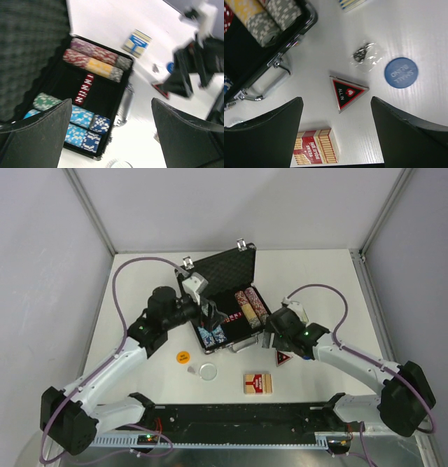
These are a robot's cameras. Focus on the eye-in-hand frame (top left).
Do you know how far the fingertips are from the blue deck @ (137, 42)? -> 365 mm
